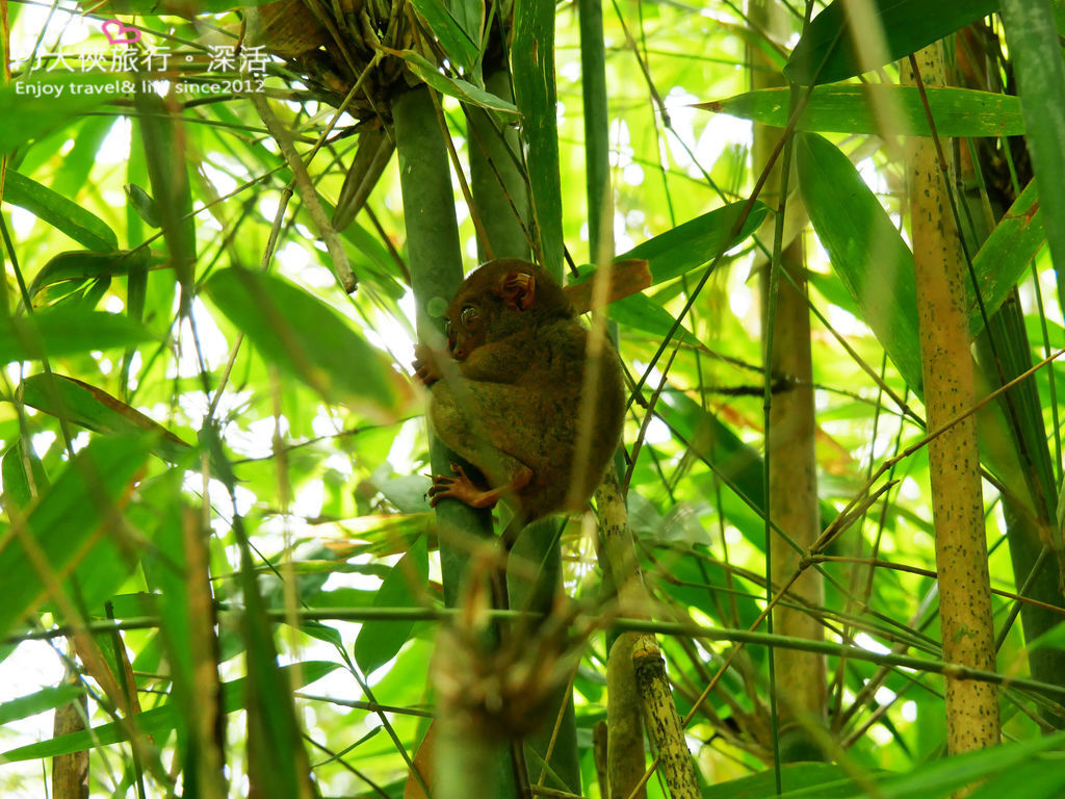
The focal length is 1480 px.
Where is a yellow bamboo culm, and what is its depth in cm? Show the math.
Pixel: (957, 439)
Edge pixels: (925, 50), (978, 748)
Apparent size = √((978 − 925)² + (748 − 50)²) = 700 px
Actual size ≈ 31.5 cm
Depth = focal length × actual size / apparent size = 1480 × 31.5 / 700 = 66.6 cm
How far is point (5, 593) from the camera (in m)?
0.55
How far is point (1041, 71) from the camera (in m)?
0.49
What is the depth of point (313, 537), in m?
0.93
